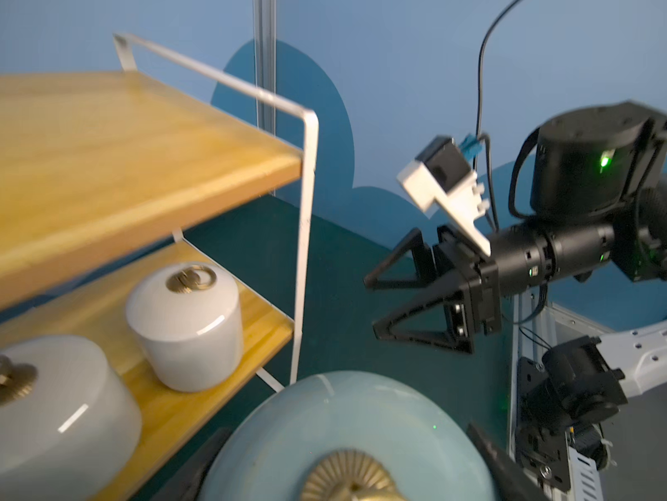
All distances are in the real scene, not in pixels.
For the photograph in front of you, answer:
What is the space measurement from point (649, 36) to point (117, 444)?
2.451ft

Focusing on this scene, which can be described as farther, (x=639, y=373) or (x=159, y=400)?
(x=639, y=373)

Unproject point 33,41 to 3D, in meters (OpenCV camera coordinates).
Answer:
(-0.352, -0.230, 0.362)

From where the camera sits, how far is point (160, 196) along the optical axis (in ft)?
0.451

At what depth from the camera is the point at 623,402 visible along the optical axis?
1.006 feet

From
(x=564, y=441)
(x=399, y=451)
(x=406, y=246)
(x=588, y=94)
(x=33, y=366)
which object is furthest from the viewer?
(x=588, y=94)

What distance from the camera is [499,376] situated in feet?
1.512

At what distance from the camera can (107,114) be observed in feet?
0.617

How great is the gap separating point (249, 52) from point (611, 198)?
688mm

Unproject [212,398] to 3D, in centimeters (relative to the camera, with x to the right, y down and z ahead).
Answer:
(-10.0, 11.5, 23.2)

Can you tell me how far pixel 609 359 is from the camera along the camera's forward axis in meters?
0.327

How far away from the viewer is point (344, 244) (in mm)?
647

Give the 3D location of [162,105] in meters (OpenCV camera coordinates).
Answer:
(-0.123, -0.098, 0.214)

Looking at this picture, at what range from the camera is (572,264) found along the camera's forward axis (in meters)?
0.216

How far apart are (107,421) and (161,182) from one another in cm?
12.8

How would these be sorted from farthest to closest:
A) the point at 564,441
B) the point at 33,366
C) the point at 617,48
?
the point at 617,48 → the point at 564,441 → the point at 33,366

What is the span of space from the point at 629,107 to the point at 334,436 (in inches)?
10.62

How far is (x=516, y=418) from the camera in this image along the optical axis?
41.0 centimetres

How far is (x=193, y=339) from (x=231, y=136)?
0.130 m

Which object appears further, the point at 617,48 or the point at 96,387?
the point at 617,48

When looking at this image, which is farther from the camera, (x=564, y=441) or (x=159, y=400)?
(x=564, y=441)

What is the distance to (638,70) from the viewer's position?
417mm

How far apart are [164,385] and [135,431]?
1.88 inches
